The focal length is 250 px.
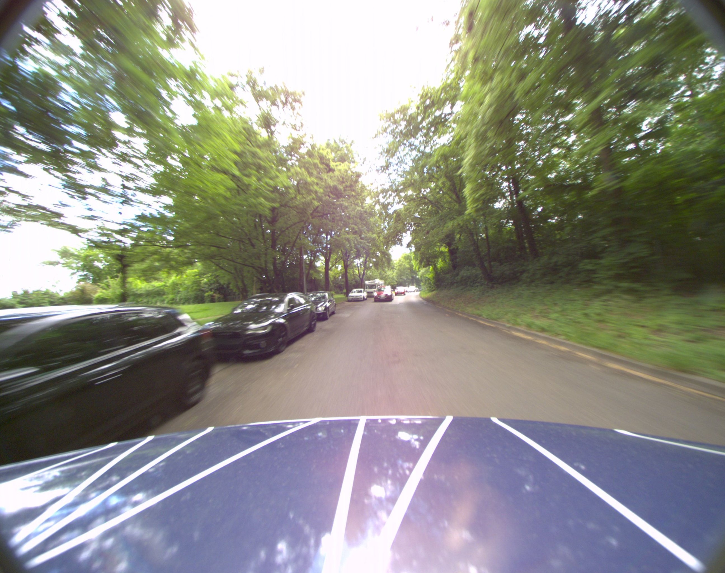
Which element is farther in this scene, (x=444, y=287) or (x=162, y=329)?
(x=444, y=287)

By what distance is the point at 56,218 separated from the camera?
20.5 ft

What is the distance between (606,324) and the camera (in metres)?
6.35

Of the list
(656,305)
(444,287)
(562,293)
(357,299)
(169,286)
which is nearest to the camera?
(656,305)

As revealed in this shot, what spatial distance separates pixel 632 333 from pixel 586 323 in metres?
1.06

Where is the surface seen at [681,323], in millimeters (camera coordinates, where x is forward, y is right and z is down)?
(5318, 6640, 714)

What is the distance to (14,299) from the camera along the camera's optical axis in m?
32.9

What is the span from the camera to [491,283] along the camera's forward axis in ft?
52.4

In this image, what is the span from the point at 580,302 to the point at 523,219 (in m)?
8.29

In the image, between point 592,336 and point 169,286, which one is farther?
point 169,286

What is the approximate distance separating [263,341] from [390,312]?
1016 cm

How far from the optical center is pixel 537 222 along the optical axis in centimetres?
1452

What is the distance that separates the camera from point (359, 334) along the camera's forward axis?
28.5ft

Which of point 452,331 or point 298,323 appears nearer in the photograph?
point 298,323

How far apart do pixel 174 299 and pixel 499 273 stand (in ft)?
124

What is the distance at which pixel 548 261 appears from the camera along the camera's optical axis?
493 inches

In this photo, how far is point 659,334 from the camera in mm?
5264

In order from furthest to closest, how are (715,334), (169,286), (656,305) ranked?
(169,286) > (656,305) > (715,334)

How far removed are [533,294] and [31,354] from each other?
13.7 m

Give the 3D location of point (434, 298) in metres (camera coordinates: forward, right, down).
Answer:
(22.60, 6.30, 0.86)

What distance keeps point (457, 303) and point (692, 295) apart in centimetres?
904

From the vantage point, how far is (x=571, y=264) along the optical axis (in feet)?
37.7

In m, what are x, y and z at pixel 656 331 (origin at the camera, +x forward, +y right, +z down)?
(5.33, 6.13, 0.87)
